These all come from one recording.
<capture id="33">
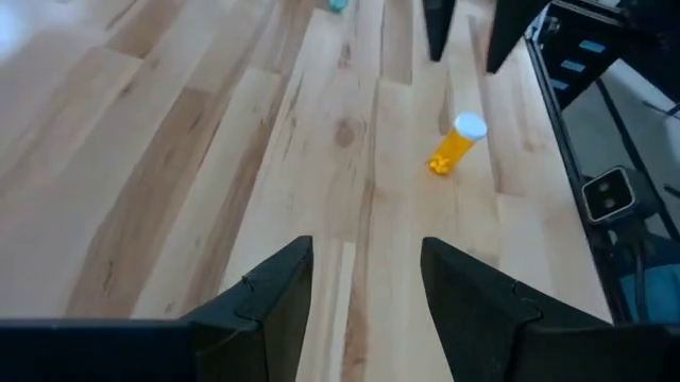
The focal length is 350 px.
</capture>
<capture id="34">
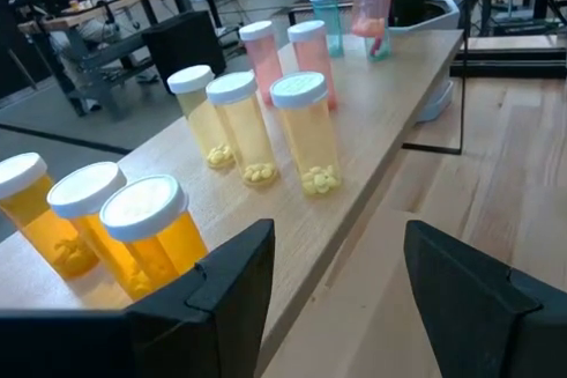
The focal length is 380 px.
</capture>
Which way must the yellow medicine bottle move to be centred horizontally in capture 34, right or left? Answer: right
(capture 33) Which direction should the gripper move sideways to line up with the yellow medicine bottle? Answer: right
